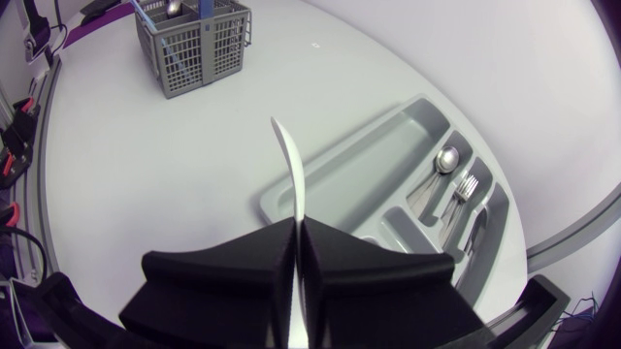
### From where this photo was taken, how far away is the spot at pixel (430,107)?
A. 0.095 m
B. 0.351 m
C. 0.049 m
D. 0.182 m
B

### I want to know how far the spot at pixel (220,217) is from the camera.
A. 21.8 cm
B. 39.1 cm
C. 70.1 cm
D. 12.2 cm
A

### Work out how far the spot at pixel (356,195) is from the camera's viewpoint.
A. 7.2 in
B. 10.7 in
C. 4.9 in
B

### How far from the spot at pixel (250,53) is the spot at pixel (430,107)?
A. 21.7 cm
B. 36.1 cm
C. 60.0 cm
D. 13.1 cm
B

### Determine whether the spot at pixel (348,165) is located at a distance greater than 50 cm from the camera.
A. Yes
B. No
B

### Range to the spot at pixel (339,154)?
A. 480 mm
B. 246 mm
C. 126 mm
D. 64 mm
B

